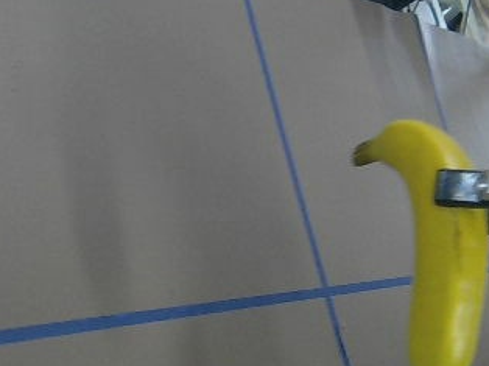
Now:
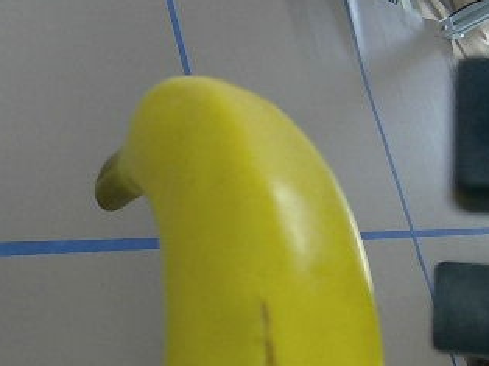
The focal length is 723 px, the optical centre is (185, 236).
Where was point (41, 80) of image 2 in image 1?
[162, 157]
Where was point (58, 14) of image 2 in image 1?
[172, 94]
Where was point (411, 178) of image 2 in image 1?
out of view
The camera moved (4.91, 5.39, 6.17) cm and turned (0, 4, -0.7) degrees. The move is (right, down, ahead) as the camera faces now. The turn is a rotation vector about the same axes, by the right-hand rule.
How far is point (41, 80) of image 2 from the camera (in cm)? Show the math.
Match in image 1: (162, 157)
Lens distortion: small
With the camera's turn undone = (162, 157) rotated by (0, -4, 0.7) degrees = (112, 156)
Shift in y = 156 - 80 = 76 px
Pixels from centre = 156 - 236 = -80 px
Depth = (focal length * move down - pixels from centre * move ahead) / shift = (723 * 5.39 - (-80) * 6.17) / 76 = (3896.97 - (-493.6)) / 76 = 4390.57 / 76 = 57.8 cm
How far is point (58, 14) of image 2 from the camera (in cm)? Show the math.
Match in image 1: (172, 94)
Lens distortion: small
With the camera's turn undone = (172, 94) rotated by (0, -4, 0.7) degrees = (123, 93)
Shift in y = 93 - 14 = 79 px
Pixels from centre = 93 - 236 = -143 px
Depth = (focal length * move down - pixels from centre * move ahead) / shift = (723 * 5.39 - (-143) * 6.17) / 79 = (3896.97 - (-882.31)) / 79 = 4779.28 / 79 = 60.5 cm
